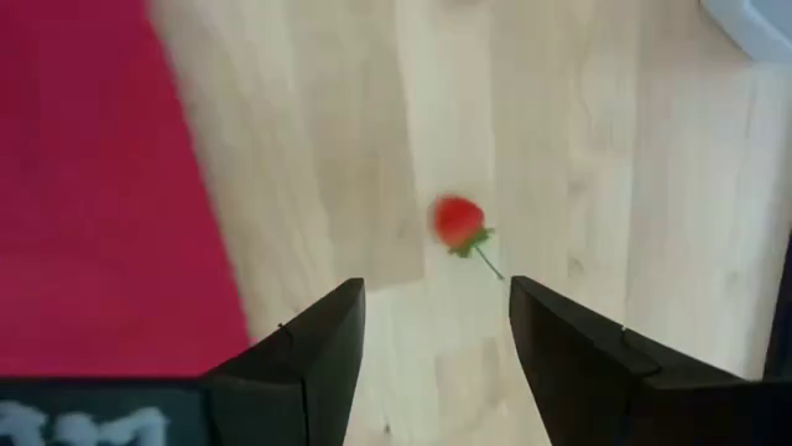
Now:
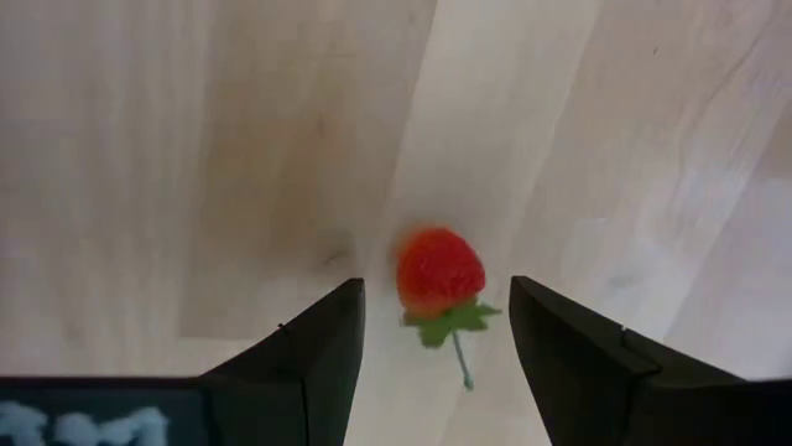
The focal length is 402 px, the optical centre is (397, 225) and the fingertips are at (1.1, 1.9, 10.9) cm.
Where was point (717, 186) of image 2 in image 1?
[616, 101]
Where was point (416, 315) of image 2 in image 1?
[454, 245]
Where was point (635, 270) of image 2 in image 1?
[585, 178]
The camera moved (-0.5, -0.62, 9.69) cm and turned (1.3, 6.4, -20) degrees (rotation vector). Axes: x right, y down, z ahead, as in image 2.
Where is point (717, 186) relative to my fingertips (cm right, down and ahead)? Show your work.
In image 1: (616, 101)
Lens distortion: small
Without the rotation = (616, 101) rotated by (-1.3, -6.4, 20) degrees = (586, 187)
Disparity in x = 586 − 717 = -131 px
Pixels from centre = 586 − 397 = 189 px
Depth = (focal length × move right − pixels from centre × move ahead) ÷ disparity = (402 × (-0.5) − 189 × 9.69) ÷ (-131) = (-201 − 1831.41) ÷ (-131) = -2032.41 ÷ (-131) = 15.5 cm
Right of the camera ≈ 12.5 cm
Down from the camera ≈ -1.5 cm
Offset = (right, down, depth) − fingertips = (12.5, -1.5, 15.5) − (1.1, 1.9, 10.9) = (11.4, -3.4, 4.6) cm
Between the fingers? no
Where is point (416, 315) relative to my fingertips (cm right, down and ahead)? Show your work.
In image 1: (454, 245)
Lens distortion: small
Without the rotation = (454, 245) rotated by (-1.3, -6.4, 20) degrees = (398, 264)
Disparity in y = 264 − 315 = -51 px
Pixels from centre = 264 − 225 = 39 px
Depth = (focal length × move down − pixels from centre × move ahead) ÷ disparity = (402 × (-0.62) − 39 × 9.69) ÷ (-51) = (-249.24 − 377.91) ÷ (-51) = -627.15 ÷ (-51) = 12.3 cm
Right of the camera = (x − centre x) × depth ÷ focal length = (416 − 397) × 12.3 ÷ 402 = 0.6 cm
Down from the camera = (y − centre y) × depth ÷ focal length = (315 − 225) × 12.3 ÷ 402 = 2.8 cm
Offset = (right, down, depth) − fingertips = (0.6, 2.8, 12.3) − (1.1, 1.9, 10.9) = (-0.5, 0.9, 1.4) cm
Between the fingers? maybe
